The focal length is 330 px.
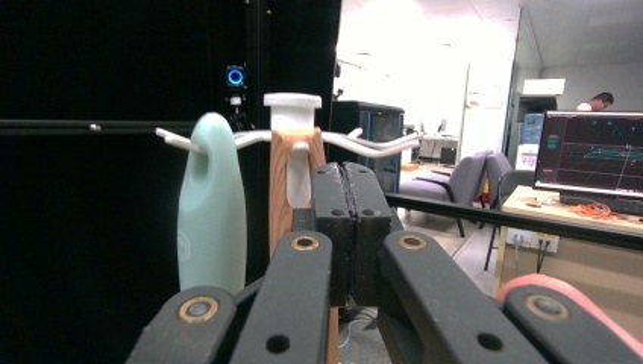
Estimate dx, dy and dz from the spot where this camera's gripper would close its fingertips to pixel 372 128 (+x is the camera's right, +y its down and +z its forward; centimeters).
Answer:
(24.4, -26.9, 150.1)

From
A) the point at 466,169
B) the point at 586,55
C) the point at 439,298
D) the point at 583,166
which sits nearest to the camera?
the point at 439,298

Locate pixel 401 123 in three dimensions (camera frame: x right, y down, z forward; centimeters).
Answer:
(47.2, -34.1, 193.4)

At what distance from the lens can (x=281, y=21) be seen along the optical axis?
1.31 meters

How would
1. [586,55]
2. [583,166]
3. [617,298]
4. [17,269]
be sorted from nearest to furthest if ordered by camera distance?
[17,269] < [617,298] < [583,166] < [586,55]

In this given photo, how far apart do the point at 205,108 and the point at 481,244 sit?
2.55m

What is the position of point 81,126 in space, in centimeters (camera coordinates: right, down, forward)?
(-66.6, -15.3, 90.9)

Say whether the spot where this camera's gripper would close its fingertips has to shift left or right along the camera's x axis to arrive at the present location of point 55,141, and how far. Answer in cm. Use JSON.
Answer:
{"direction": "left", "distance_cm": 73.4}

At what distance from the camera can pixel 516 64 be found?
3.81 meters

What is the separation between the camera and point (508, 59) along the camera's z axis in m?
3.87

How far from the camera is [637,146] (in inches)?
50.24

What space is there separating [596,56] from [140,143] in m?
5.08

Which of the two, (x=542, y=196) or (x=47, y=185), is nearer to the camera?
(x=47, y=185)

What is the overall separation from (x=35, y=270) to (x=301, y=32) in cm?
116.6

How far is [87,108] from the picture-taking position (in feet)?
3.07

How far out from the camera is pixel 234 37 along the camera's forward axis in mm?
1293

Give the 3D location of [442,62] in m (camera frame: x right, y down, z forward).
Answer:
(1.643, -1.608, 4.443)

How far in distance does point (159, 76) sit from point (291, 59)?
0.50 metres

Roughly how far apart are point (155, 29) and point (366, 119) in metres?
0.90

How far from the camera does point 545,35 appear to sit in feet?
13.14

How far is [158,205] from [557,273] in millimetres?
1510

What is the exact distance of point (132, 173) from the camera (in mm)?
1071

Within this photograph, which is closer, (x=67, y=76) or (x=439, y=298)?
(x=439, y=298)

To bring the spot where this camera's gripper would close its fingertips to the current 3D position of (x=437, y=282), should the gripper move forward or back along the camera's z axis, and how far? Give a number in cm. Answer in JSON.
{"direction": "back", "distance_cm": 5.0}

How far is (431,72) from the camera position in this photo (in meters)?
4.54

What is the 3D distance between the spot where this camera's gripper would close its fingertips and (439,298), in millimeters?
57

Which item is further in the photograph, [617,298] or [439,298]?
[617,298]
